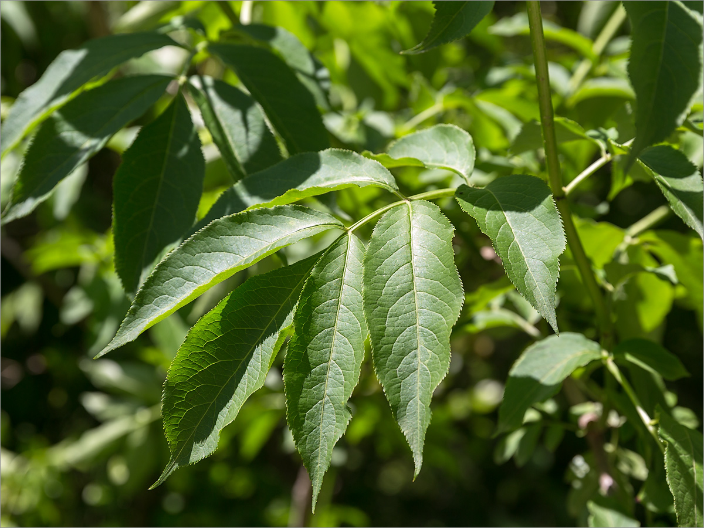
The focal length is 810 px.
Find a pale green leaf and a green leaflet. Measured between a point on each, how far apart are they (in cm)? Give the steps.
Pale green leaf: at (410, 310), depth ≈ 28.2 cm
Green leaflet: at (326, 354), depth ≈ 28.5 cm
Offset in the image plane ≈ 3.3 cm
Depth offset = 28.5 − 28.2 = 0.3 cm
Straight-line distance = √(offset in the image plane² + depth offset²) = √(3.3² + 0.3²) = 3.3 cm
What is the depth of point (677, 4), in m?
0.274
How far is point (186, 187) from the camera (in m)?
0.356
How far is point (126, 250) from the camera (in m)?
0.346
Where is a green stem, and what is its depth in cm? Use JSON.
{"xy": [406, 200], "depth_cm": 31.7}
